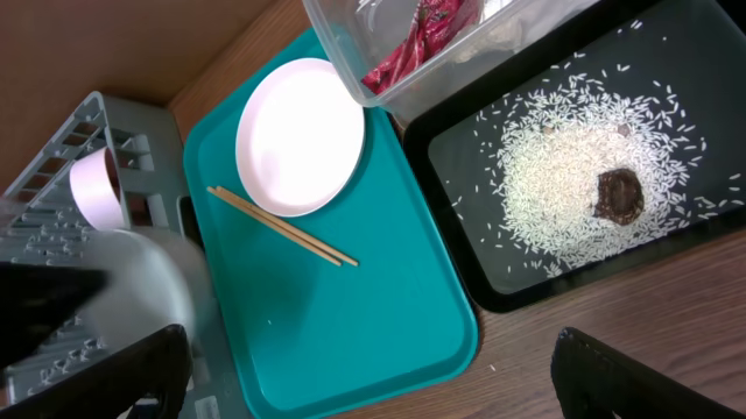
<question>Is the gripper to the left of the pale pink plate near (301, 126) in the image?</question>
<answer>no</answer>
<question>Is the gripper to the left of the black tray near (697, 28) in the image?</question>
<answer>yes</answer>
<question>Is the gripper to the left of the teal tray near (351, 335) in the image?</question>
<answer>no</answer>
<question>To have my jaws aim straight at the black tray near (697, 28), which way in my camera view: up or down?</question>
<answer>Move the hand up.</answer>
<question>How deep is the black tray near (697, 28) relative to the fingertips, in the gripper's pointing direction?</question>
<answer>About 24.4 cm.</answer>
<question>How far must I push the gripper forward so the fingertips line up with the teal tray near (351, 335)?</question>
<answer>The teal tray near (351, 335) is 24.1 cm ahead.</answer>
<question>Compute the distance along the gripper's forward axis from the finger tips to the pale pink plate.</question>
<answer>The pale pink plate: 38.3 cm.</answer>
